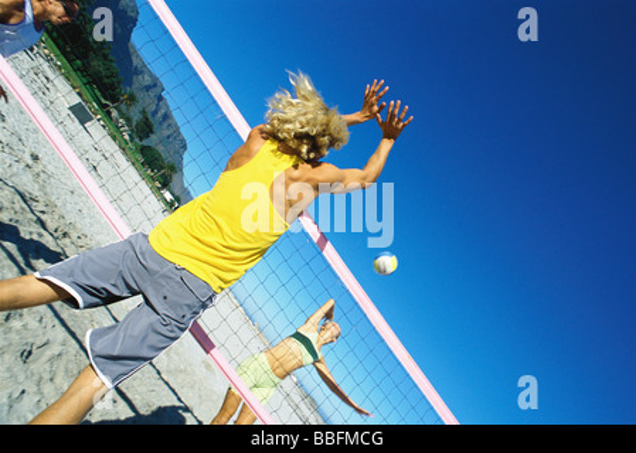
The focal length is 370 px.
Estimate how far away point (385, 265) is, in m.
4.336
